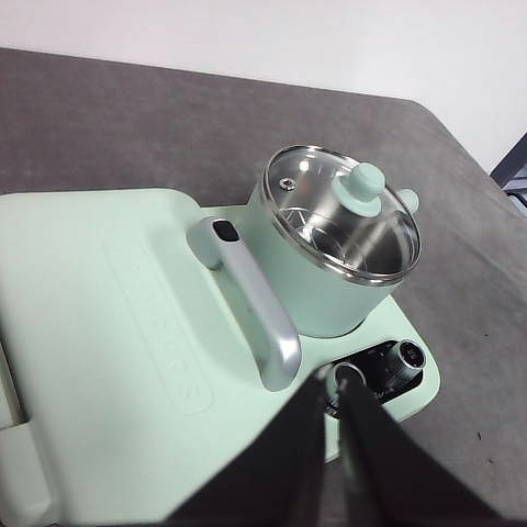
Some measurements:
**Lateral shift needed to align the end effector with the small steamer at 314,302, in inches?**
0.6 in left, approximately.

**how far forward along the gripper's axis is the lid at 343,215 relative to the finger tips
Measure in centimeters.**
The lid at 343,215: 31.5 cm.

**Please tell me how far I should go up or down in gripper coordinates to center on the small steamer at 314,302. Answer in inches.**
The gripper should go 4.0 in down.

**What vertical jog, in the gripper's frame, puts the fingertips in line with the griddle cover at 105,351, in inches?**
You'd move 3.5 in down.

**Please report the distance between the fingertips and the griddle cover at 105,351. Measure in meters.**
That's about 0.234 m.

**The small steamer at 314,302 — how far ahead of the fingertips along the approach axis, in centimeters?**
Close to 26.6 cm.

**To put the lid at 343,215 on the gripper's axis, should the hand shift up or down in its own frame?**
The gripper should go down.

